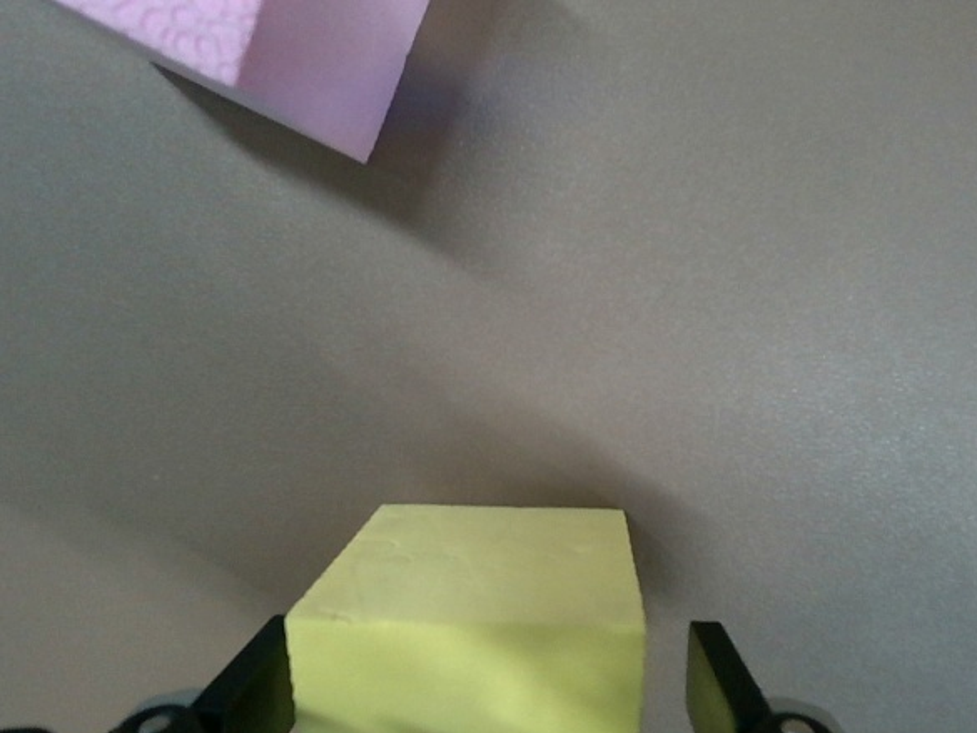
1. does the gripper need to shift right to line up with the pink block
no
